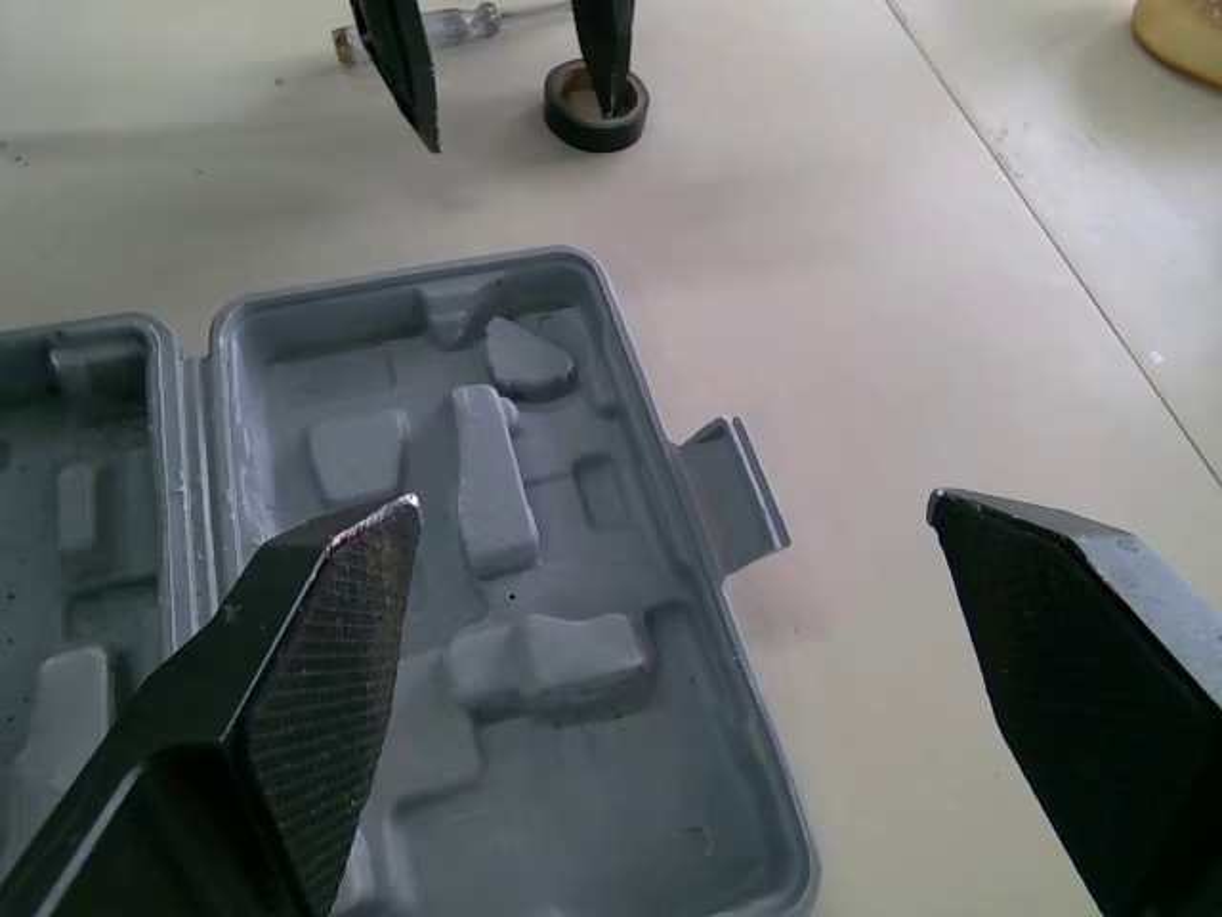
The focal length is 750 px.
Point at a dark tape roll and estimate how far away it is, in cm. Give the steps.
Position in the image: (575, 119)
Opposite edges: (545, 96), (643, 121)
Span in pixels = √((643 − 545)² + (121 − 96)²) = 101 px
Actual span ≈ 4.0 cm
Distance = focal length × actual span / span in pixels = 750 × 4.0 / 101 = 29.7 cm
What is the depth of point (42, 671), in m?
0.179
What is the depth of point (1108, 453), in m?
0.256
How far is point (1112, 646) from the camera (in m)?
0.065
